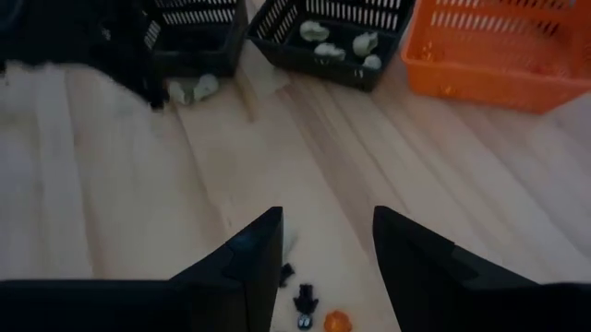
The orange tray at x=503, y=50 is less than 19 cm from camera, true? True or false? false
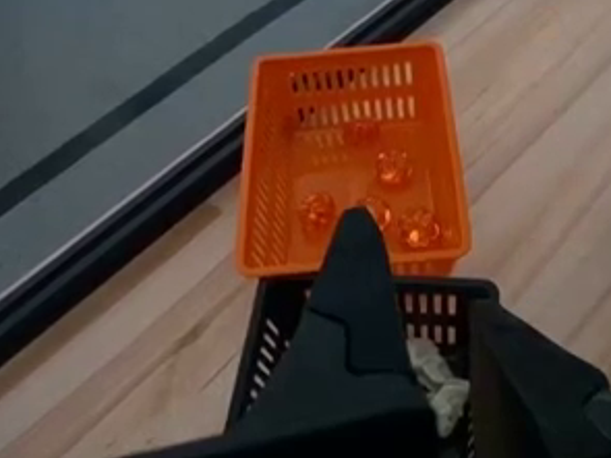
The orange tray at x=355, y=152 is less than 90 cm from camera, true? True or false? true
